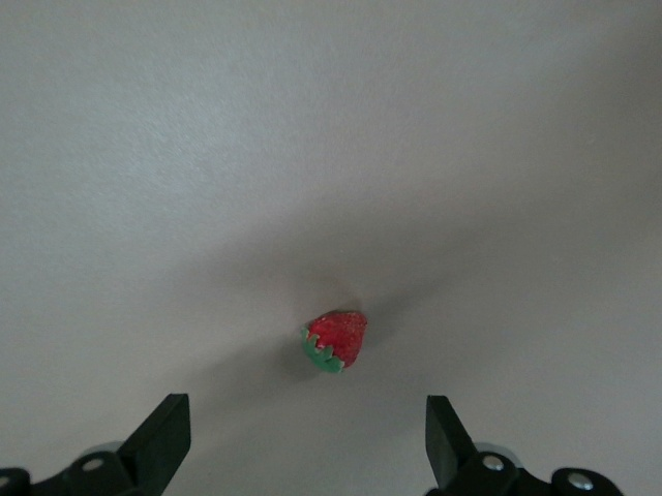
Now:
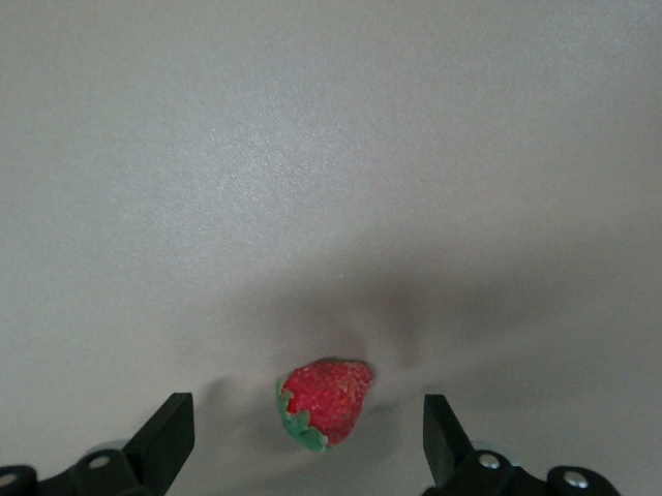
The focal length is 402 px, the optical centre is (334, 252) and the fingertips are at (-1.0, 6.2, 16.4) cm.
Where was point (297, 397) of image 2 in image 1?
[322, 337]
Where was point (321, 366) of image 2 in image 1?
[333, 316]
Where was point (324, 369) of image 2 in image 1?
[336, 318]
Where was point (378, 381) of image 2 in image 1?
[370, 324]
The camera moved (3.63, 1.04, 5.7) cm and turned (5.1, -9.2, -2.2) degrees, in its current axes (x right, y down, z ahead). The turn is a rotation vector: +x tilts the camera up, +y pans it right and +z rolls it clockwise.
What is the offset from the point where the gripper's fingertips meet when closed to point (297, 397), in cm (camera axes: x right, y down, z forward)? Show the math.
Match in image 1: (322, 337)
Lens distortion: small
With the camera's turn undone = (322, 337) rotated by (-5.1, 9.2, 2.2) degrees = (383, 377)
Disparity in x = 383 - 297 = 86 px
Pixels from centre = 383 - 334 = 49 px
Depth = (focal length * move right - pixels from centre * move ahead) / disparity = (402 * 3.63 - 49 * 5.7) / 86 = (1459.26 - 279.3) / 86 = 1179.96 / 86 = 13.7 cm
Right of the camera = (x - centre x) * depth / focal length = (297 - 334) * 13.7 / 402 = -1.3 cm
Down from the camera = (y - centre y) * depth / focal length = (397 - 252) * 13.7 / 402 = 4.9 cm
From the fingertips = (right, down, depth) - fingertips = (-1.3, 4.9, 13.7) - (-1.0, 6.2, 16.4) = (-0.3, -1.3, -2.7) cm
Would the fingertips close on that exact spot? maybe
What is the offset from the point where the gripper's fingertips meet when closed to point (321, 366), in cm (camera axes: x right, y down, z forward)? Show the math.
Match in image 1: (333, 316)
Lens distortion: small
With the camera's turn undone = (333, 316) rotated by (-5.1, 9.2, 2.2) degrees = (395, 356)
Disparity in x = 395 - 321 = 74 px
Pixels from centre = 395 - 334 = 61 px
Depth = (focal length * move right - pixels from centre * move ahead) / disparity = (402 * 3.63 - 61 * 5.7) / 74 = (1459.26 - 347.7) / 74 = 1111.56 / 74 = 15.0 cm
Right of the camera = (x - centre x) * depth / focal length = (321 - 334) * 15.0 / 402 = -0.5 cm
Down from the camera = (y - centre y) * depth / focal length = (366 - 252) * 15.0 / 402 = 4.3 cm
From the fingertips = (right, down, depth) - fingertips = (-0.5, 4.3, 15.0) - (-1.0, 6.2, 16.4) = (0.5, -1.9, -1.4) cm
Would the fingertips close on that exact spot? no
